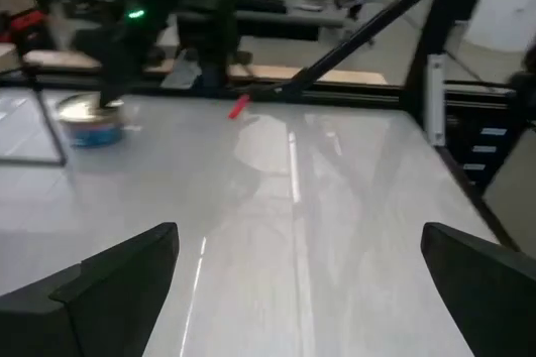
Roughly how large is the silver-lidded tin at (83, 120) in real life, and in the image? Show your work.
Real size: about 7.5 cm
Endpoints: (60, 120), (120, 120)
Size in pixels = 120 - 60 = 60 px
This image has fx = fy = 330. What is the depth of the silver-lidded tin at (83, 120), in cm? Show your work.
Depth = focal length * real size / size in pixels = 330 * 7.5 / 60 = 41.2 cm
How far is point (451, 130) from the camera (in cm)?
62.5
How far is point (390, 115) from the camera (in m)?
0.58
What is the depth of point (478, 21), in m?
3.38
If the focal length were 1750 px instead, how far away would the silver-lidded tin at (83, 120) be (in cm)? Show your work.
Depth = focal length * real size / size in pixels = 1750 * 7.5 / 60 = 218.8 cm
